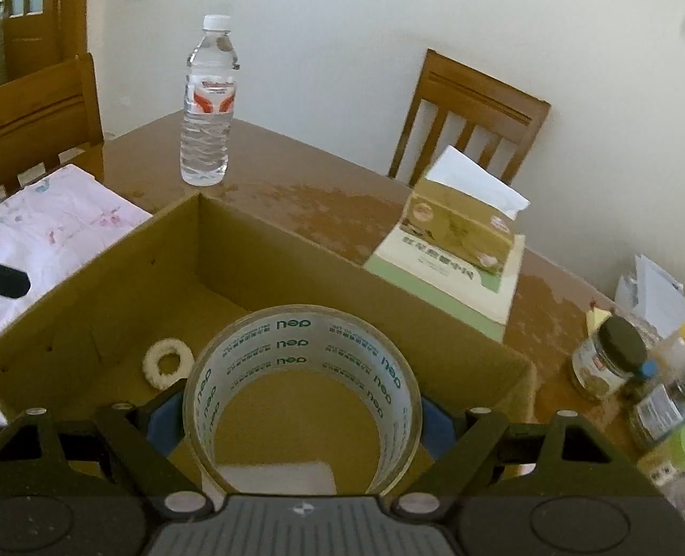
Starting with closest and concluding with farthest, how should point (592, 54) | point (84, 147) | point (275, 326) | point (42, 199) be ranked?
point (275, 326), point (42, 199), point (84, 147), point (592, 54)

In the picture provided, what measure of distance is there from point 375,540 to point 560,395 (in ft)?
1.364

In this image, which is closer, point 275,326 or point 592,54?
point 275,326

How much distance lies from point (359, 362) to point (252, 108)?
1447 millimetres

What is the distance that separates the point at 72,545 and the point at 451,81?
47.34 inches

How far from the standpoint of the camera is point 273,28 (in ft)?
3.786

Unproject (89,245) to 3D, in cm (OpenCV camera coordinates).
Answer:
(-26.4, -3.7, 35.4)

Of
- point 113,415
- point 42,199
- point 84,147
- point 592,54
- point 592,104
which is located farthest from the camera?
point 592,104

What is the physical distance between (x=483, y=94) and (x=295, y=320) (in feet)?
3.565

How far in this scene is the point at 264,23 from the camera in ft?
3.780

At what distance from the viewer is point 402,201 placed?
22.08 inches

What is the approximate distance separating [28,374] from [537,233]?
1308 mm

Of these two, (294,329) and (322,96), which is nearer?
(294,329)

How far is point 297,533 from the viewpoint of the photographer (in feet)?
0.148

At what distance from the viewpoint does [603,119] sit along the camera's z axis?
88.5 cm

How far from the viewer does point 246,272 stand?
321 mm

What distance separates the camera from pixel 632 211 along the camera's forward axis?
3.186 feet

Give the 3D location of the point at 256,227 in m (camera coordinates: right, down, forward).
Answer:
(-0.064, -0.038, 0.288)

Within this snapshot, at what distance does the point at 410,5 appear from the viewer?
3.122 feet

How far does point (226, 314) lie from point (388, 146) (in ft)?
3.452

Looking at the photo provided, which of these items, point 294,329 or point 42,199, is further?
point 42,199

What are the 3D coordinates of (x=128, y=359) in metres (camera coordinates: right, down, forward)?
(-0.174, 0.066, 0.286)

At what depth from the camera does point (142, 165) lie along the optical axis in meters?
0.493
